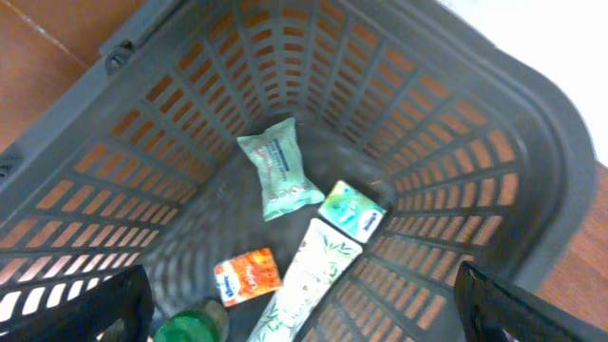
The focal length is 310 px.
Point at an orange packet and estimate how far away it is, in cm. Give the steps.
Location: (248, 278)
Opposite edges: (218, 286), (276, 266)
Size in the image = √((276 - 218)² + (286 - 266)²) = 61 px
True size ≈ 7.8 cm
Depth = focal length × true size / size in the image = 310 × 7.8 / 61 = 39.6 cm
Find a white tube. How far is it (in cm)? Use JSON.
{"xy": [328, 251], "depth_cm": 39.3}
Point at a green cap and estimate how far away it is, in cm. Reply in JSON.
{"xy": [182, 327], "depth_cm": 31.8}
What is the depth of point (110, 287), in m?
0.079
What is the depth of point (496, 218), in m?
0.224
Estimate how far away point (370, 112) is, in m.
0.337
